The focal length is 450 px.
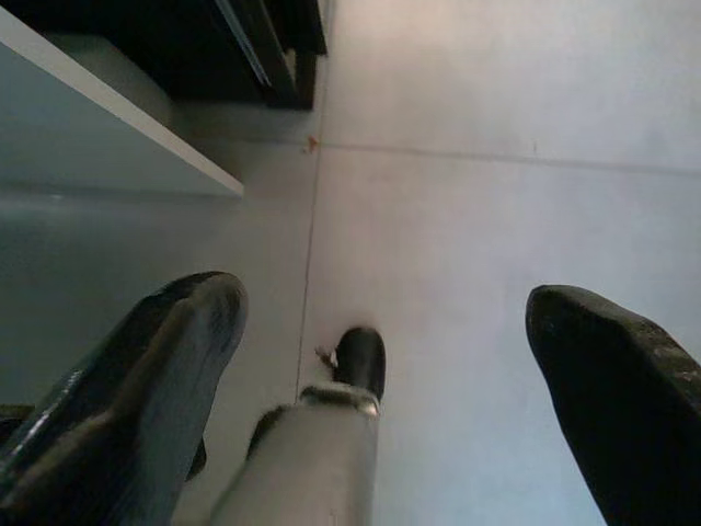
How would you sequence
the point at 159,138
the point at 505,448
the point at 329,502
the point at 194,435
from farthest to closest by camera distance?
1. the point at 505,448
2. the point at 159,138
3. the point at 329,502
4. the point at 194,435

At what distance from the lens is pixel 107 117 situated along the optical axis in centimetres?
32.9

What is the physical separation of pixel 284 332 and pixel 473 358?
0.868 feet

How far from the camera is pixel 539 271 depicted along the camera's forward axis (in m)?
0.62

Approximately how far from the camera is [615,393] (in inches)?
2.84

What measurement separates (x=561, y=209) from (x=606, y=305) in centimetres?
61.1

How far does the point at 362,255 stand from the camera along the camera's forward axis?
2.063 feet

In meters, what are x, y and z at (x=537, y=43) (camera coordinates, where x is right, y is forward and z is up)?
(0.266, 0.633, 0.308)

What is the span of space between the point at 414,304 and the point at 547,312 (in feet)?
1.74

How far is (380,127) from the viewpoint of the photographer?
63.2 cm

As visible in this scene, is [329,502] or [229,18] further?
[229,18]

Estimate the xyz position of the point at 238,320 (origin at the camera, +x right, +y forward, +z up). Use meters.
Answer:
(-0.026, 0.101, -0.014)

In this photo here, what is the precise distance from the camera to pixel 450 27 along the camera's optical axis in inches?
25.14

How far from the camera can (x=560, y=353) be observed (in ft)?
0.29

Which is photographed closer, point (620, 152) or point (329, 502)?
point (329, 502)

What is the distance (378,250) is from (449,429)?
0.26 metres

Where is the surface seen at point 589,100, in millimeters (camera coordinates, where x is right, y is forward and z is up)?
(345, 640, 229)

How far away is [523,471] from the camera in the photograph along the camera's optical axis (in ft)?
1.99

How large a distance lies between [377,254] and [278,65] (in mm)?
276

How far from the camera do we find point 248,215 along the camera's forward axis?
2.076ft

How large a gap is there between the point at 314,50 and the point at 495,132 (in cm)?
28.4

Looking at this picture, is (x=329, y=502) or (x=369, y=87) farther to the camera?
(x=369, y=87)

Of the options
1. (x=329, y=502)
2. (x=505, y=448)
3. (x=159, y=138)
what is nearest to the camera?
(x=329, y=502)
